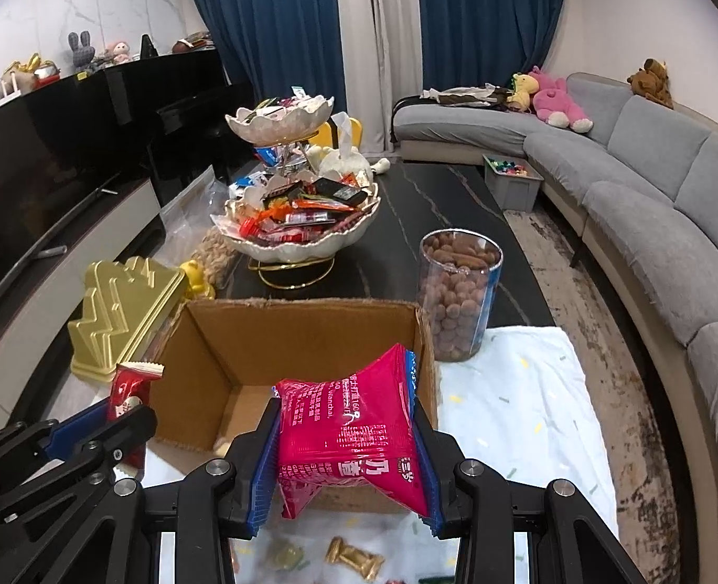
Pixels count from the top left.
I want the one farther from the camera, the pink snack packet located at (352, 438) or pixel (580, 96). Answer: Pixel (580, 96)
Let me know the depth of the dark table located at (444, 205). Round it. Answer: 74 centimeters
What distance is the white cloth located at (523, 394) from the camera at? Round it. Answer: 35 centimeters
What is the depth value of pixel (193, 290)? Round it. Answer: 48 centimeters
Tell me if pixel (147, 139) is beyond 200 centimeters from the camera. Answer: No
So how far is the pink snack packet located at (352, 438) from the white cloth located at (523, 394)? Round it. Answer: 35 centimeters
